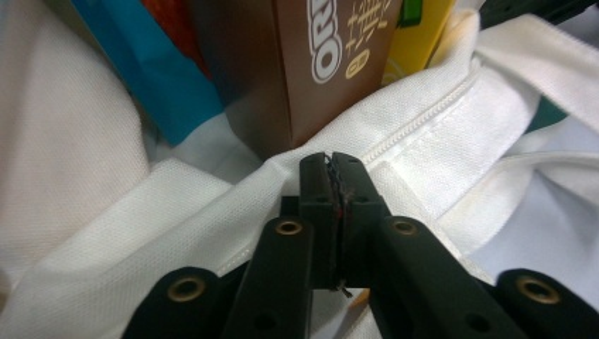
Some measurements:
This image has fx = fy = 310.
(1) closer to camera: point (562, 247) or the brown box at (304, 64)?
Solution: The brown box at (304, 64)
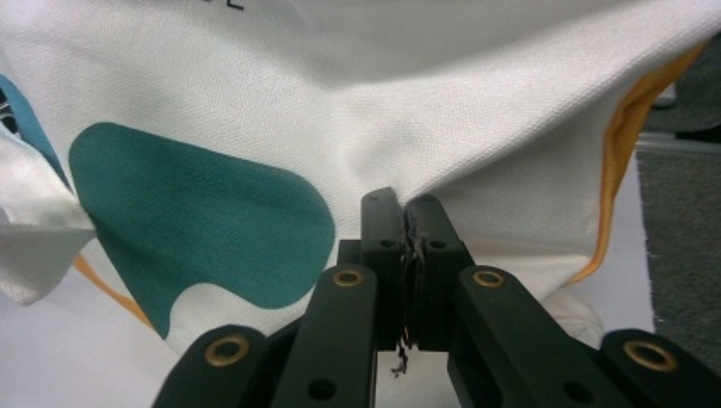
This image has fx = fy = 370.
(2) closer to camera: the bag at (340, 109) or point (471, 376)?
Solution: Point (471, 376)
